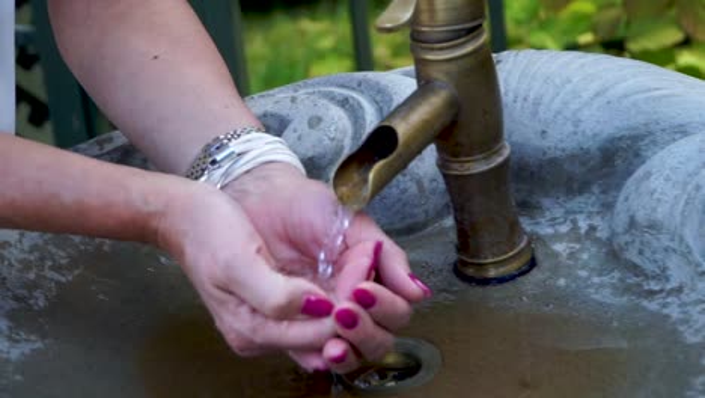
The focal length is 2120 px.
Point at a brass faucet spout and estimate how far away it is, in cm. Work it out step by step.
Position in the image: (395, 143)
Opposite edges: (339, 198), (451, 88)
Size in the image = √((451 - 339)² + (198 - 88)²) = 157 px
True size ≈ 9.0 cm
Depth = focal length × true size / size in the image = 2120 × 9.0 / 157 = 121.5 cm
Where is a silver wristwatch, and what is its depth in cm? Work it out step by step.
Position in the image: (217, 153)
Opposite edges: (187, 177), (255, 127)
Size in the image = √((255 - 187)² + (177 - 127)²) = 84 px
True size ≈ 5.2 cm
Depth = focal length × true size / size in the image = 2120 × 5.2 / 84 = 131.2 cm
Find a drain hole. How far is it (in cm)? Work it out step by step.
Position in the image: (396, 368)
Opposite edges: (344, 386), (439, 353)
Size in the image = √((439 - 344)² + (386 - 353)²) = 101 px
True size ≈ 6.1 cm
Depth = focal length × true size / size in the image = 2120 × 6.1 / 101 = 128.0 cm
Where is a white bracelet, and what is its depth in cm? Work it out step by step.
Position in the image: (240, 156)
Opposite edges: (189, 168), (286, 146)
Size in the image = √((286 - 189)² + (168 - 146)²) = 99 px
True size ≈ 6.1 cm
Depth = focal length × true size / size in the image = 2120 × 6.1 / 99 = 130.6 cm
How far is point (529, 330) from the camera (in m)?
1.296
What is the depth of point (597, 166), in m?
1.358
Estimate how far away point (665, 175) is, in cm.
129.0
